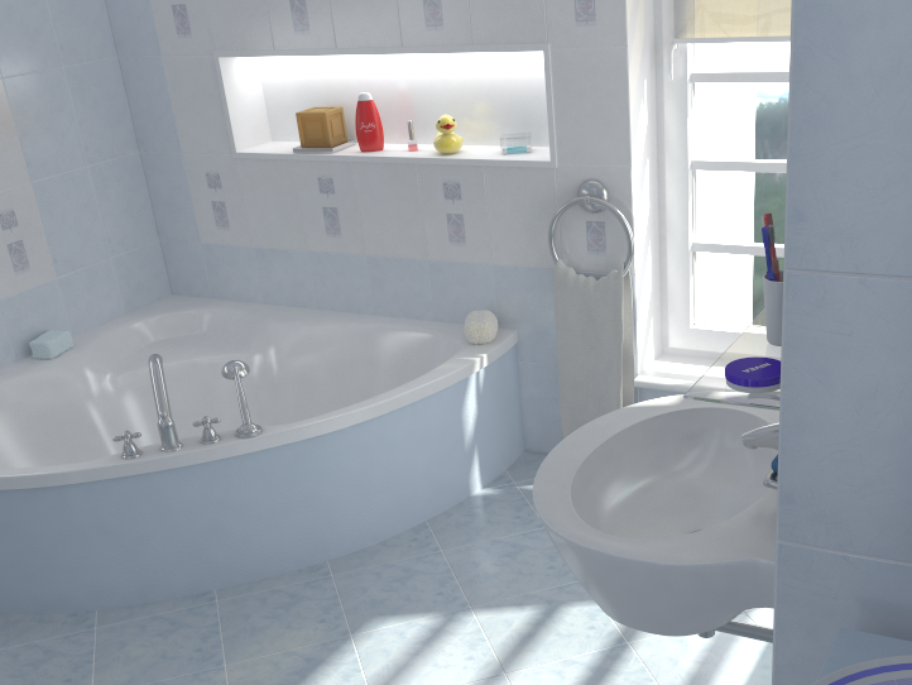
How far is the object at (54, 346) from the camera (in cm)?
387.8
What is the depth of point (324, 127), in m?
3.809
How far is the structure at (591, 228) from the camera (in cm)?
345.0
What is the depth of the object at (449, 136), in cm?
364.5
